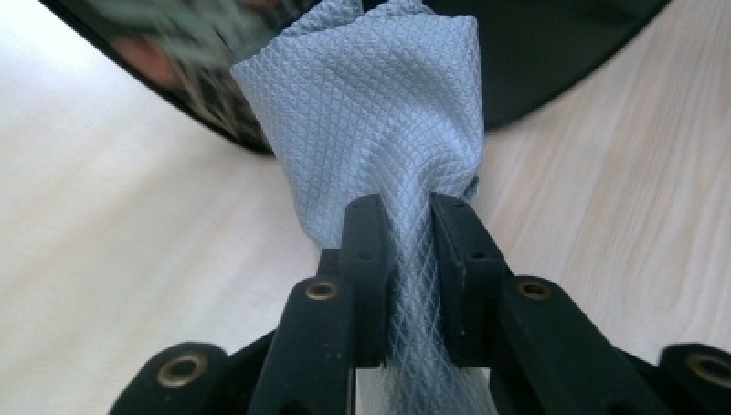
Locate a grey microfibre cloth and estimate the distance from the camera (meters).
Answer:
(373, 121), 0.095 meters

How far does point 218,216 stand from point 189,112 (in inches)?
1.51

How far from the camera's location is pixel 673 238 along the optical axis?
14.8 centimetres

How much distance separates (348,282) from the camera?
0.070 meters

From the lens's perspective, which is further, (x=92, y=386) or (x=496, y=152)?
(x=496, y=152)

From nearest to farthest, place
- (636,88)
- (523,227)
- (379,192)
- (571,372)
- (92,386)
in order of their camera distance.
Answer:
(571,372), (379,192), (92,386), (523,227), (636,88)

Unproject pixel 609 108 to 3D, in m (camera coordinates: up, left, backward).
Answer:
(0.044, -0.107, -0.173)

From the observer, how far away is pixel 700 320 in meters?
0.136

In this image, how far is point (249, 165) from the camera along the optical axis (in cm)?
15.6

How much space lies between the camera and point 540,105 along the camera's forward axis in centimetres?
15.5

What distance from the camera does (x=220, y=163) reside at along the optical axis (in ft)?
0.510

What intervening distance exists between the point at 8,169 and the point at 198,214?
0.079m

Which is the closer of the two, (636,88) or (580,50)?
(580,50)

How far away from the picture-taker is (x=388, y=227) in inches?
3.57

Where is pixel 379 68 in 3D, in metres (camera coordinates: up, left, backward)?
(0.031, -0.003, -0.087)

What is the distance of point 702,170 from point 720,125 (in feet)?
0.093

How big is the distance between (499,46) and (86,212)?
16.0 centimetres

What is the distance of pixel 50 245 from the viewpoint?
14.0cm
